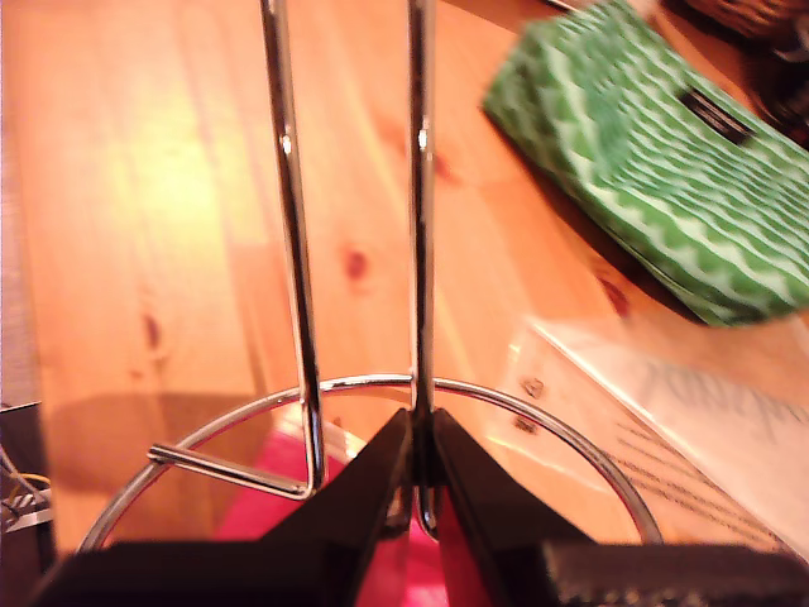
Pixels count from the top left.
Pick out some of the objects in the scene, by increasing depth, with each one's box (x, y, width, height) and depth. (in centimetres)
- clear plastic packet: [487, 317, 322, 242]; 29.0 cm
- green patterned pouch: [484, 0, 325, 325]; 30.7 cm

